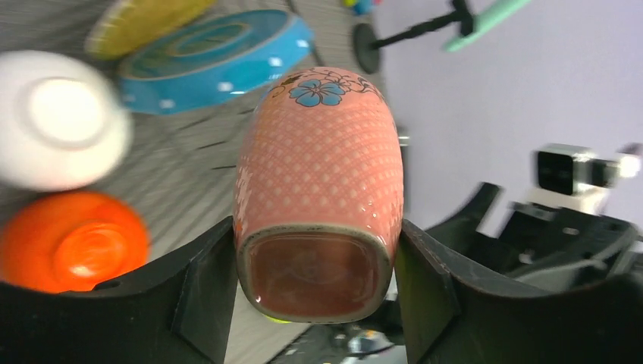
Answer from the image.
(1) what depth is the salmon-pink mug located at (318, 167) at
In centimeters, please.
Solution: 10.7 centimeters
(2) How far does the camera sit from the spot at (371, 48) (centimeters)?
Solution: 72.7 centimeters
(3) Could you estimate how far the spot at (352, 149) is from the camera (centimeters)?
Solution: 11.3 centimeters
